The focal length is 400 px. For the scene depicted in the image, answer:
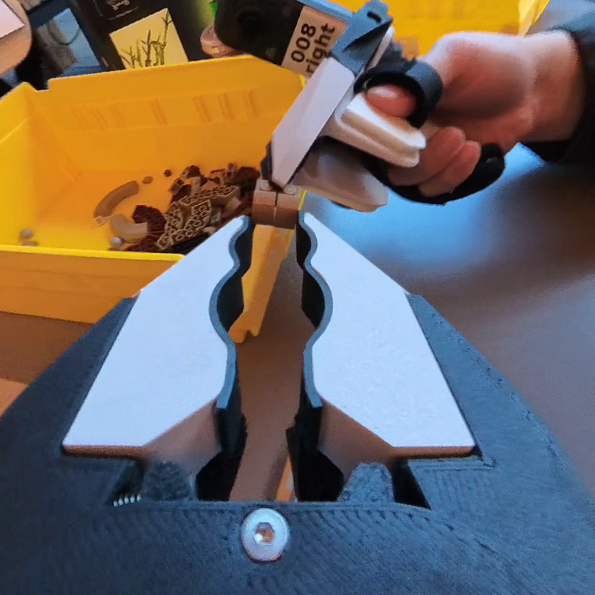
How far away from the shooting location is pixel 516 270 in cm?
26.7

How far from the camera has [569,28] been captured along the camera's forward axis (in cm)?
23.0

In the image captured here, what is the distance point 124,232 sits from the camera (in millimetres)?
339

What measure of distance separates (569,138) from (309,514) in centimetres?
29.4

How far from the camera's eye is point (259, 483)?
0.720ft

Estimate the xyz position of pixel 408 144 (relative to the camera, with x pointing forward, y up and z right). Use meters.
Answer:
(0.169, 0.067, 0.047)

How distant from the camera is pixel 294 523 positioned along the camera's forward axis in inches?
2.16

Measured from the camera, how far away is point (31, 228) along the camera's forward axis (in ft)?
1.250

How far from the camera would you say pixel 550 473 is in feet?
0.215

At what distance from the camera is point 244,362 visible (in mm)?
261

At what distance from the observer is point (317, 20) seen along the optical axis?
0.230 metres

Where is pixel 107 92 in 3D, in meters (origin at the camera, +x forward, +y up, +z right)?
(0.348, 0.194, -0.179)

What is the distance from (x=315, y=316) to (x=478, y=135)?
0.180 meters

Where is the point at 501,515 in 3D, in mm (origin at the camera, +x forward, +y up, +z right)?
(61, -29, 28)
